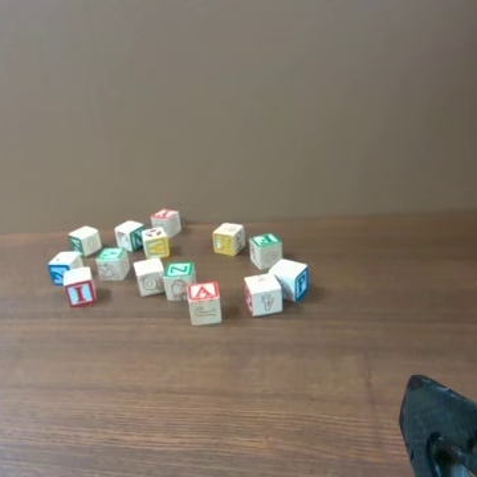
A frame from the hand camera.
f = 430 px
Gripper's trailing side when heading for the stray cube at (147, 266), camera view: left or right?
right
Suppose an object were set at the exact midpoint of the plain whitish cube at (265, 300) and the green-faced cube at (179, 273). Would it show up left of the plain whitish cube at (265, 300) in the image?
yes
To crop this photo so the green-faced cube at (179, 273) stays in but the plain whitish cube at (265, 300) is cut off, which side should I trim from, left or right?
right
